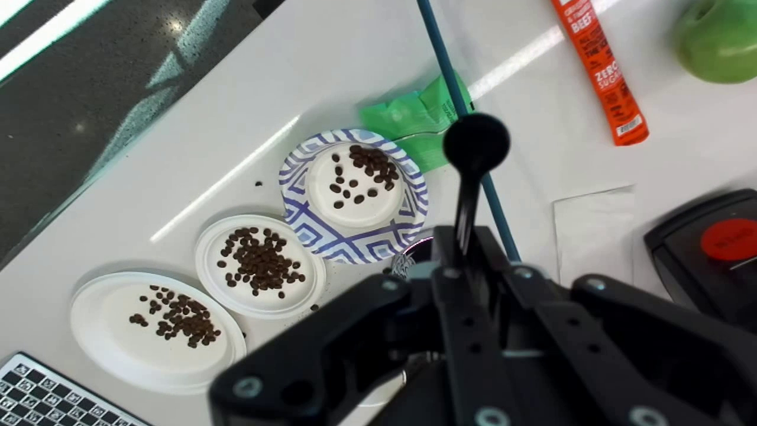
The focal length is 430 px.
I'm curious how wide the blue-and-white patterned paper bowl at (356, 234) is.
Answer:
140 millimetres.
Between the checkered board at (43, 400) and the blue-and-white patterned paper bowl at (356, 234), which is at greater depth?
Answer:
The checkered board.
For the log: distance between the blue-and-white patterned paper bowl at (356, 234) and the green apple at (716, 27)?
Answer:
351 millimetres.
Please tell me the depth of the green apple at (716, 27) as seen from the camera.
Answer:
318 millimetres.
